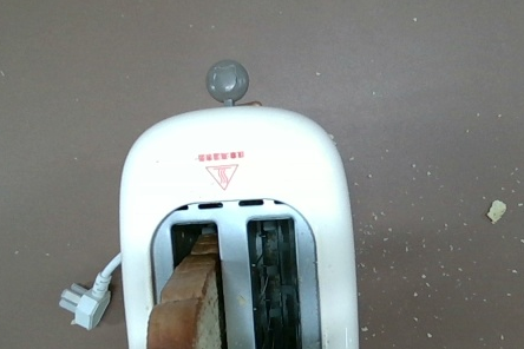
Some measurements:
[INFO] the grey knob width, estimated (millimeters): 24
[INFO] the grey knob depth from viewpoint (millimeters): 255
